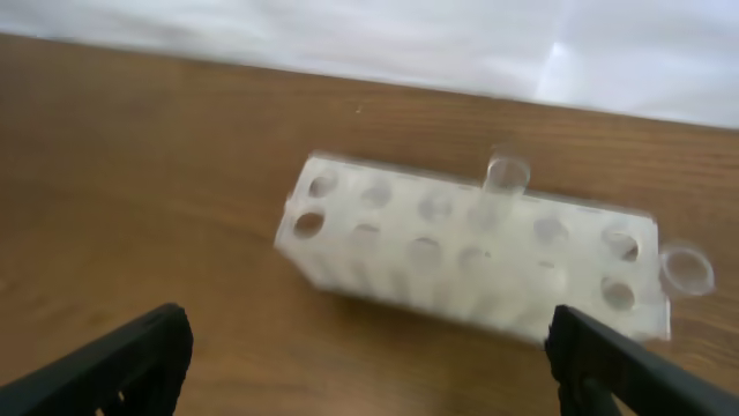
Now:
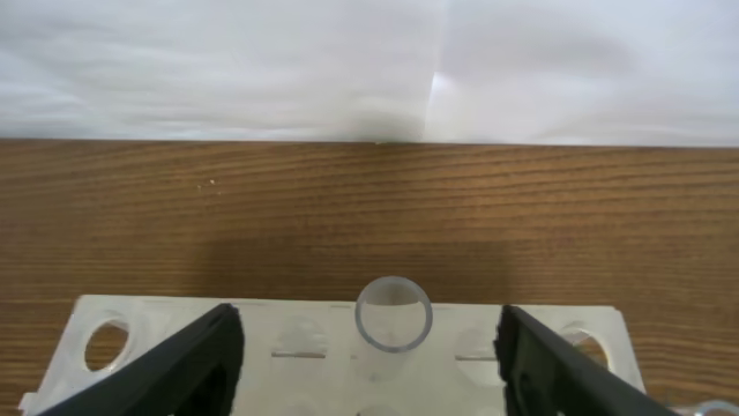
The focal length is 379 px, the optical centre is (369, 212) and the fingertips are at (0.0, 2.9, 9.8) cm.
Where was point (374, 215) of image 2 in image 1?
[480, 153]
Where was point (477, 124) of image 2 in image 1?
[584, 91]
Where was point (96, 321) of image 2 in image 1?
[314, 175]
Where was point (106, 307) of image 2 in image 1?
[323, 167]
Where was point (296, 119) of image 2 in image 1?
[429, 70]
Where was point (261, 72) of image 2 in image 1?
[412, 30]
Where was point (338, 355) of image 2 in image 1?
[459, 212]
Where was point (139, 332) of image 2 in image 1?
[341, 183]
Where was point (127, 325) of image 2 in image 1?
[335, 178]
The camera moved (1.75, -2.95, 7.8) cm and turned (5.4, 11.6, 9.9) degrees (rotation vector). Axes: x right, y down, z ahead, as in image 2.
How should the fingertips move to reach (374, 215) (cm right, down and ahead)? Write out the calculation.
Match in image 1: (480, 153)
Lens distortion: small
Without the rotation = (480, 153) rotated by (-5.4, -11.6, -9.9) degrees = (392, 180)
Parallax in y = 180 - 215 = -35 px
Pixels from centre = 180 - 212 = -32 px
Depth = (focal length * move down - pixels from centre * move ahead) / parallax = (379 * (-2.95) - (-32) * 7.8) / (-35) = (-1118.05 - (-249.6)) / (-35) = -868.45 / (-35) = 24.8 cm
Right of the camera = (x - centre x) * depth / focal length = (374 - 369) * 24.8 / 379 = 0.3 cm
Down from the camera = (y - centre y) * depth / focal length = (215 - 212) * 24.8 / 379 = 0.2 cm
Offset = (right, down, depth) - fingertips = (0.3, 0.2, 24.8) - (0.0, 2.9, 9.8) = (0.3, -2.7, 15.0) cm
Between the fingers? no
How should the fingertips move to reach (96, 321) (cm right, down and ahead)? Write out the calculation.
Match in image 1: (314, 175)
Lens distortion: small
Without the rotation = (314, 175) rotated by (-5.4, -11.6, -9.9) degrees = (230, 227)
Parallax in x = 230 - 96 = 134 px
Pixels from centre = 230 - 369 = -139 px
Depth = (focal length * move right - pixels from centre * move ahead) / parallax = (379 * 1.75 - (-139) * 7.8) / 134 = (663.25 - (-1084.2)) / 134 = 1747.45 / 134 = 13.0 cm
Right of the camera = (x - centre x) * depth / focal length = (96 - 369) * 13.0 / 379 = -9.4 cm
Down from the camera = (y - centre y) * depth / focal length = (321 - 212) * 13.0 / 379 = 3.7 cm
Offset = (right, down, depth) - fingertips = (-9.4, 3.7, 13.0) - (0.0, 2.9, 9.8) = (-9.4, 0.8, 3.2) cm
Between the fingers? no
